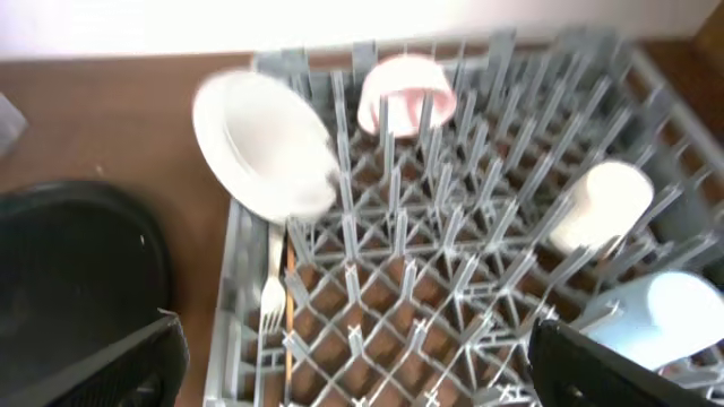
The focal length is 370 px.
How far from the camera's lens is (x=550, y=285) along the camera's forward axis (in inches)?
15.15

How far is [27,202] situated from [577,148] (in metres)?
0.738

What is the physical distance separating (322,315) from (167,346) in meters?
0.313

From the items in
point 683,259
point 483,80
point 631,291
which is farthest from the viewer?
point 483,80

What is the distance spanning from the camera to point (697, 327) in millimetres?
269

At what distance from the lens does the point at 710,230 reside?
36.7 centimetres

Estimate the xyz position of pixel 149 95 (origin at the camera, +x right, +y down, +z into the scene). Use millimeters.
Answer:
(-351, -181, 612)

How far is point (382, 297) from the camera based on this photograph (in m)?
0.400

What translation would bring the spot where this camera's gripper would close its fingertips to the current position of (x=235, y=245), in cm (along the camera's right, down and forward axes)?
(-11.2, 0.4, 23.9)

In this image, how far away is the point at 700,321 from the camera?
270mm

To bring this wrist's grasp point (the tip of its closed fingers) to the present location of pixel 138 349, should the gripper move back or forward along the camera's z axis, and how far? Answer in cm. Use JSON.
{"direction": "back", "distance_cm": 2.0}

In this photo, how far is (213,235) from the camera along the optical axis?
45.5 cm

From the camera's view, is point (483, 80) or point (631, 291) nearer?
point (631, 291)

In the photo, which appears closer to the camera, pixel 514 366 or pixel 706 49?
pixel 514 366

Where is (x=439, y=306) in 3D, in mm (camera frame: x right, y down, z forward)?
(86, 110, 388)

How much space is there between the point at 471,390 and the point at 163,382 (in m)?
0.317

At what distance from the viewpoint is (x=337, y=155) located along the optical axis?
454 millimetres

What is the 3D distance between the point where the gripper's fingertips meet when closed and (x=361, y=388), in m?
0.297

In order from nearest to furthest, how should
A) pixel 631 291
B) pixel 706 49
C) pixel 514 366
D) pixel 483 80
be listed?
pixel 631 291 → pixel 514 366 → pixel 483 80 → pixel 706 49

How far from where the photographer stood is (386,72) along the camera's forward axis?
0.412 meters

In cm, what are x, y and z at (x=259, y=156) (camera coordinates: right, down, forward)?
(-9.2, -4.4, 34.3)

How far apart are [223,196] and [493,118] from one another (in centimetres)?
39.5

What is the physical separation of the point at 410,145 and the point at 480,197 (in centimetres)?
13.1

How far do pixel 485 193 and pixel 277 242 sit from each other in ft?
0.803

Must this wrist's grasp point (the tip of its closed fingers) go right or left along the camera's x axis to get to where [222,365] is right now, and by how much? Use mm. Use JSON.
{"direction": "left", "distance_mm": 105}

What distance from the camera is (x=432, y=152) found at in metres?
0.444

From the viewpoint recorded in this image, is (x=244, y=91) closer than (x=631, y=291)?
No
